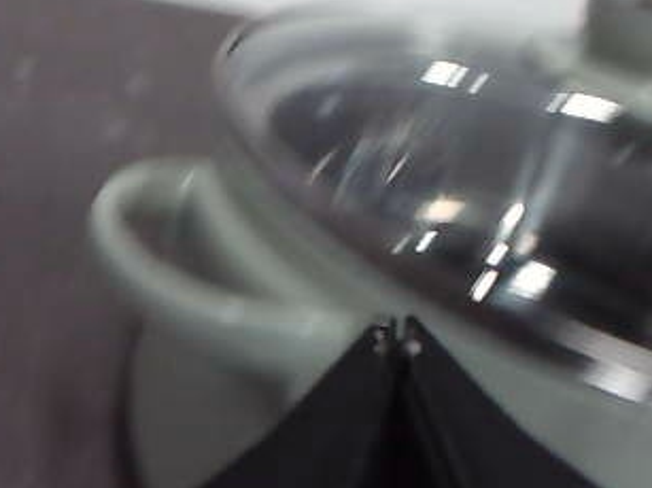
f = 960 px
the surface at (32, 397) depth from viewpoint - 13.5 inches
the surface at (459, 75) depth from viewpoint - 13.7 inches
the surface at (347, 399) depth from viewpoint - 4.2 inches
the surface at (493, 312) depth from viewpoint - 7.7 inches
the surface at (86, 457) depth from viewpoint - 12.9 inches
